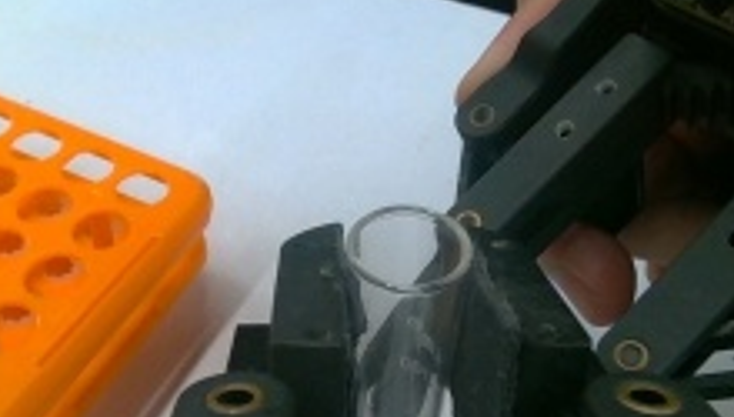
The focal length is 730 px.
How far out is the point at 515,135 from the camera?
0.449 ft

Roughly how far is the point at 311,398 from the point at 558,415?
27mm

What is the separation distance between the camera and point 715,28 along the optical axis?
121 mm

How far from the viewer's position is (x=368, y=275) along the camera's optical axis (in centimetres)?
9.0

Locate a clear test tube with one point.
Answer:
[412, 268]

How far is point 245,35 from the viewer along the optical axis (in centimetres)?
40.4

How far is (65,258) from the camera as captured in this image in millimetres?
215

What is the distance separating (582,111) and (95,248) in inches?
6.44

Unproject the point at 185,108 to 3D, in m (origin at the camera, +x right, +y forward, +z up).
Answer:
(-0.089, 0.353, 0.048)

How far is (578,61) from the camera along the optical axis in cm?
13.7

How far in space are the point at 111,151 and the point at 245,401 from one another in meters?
0.197

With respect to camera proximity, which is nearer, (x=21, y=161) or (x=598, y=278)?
(x=598, y=278)

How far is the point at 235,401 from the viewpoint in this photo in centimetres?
7.3

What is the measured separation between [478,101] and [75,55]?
29.9 centimetres

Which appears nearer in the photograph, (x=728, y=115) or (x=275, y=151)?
(x=728, y=115)

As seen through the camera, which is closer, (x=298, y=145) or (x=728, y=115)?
(x=728, y=115)

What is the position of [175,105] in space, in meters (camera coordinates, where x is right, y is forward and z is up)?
(-0.094, 0.354, 0.050)

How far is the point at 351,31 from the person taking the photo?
417 mm
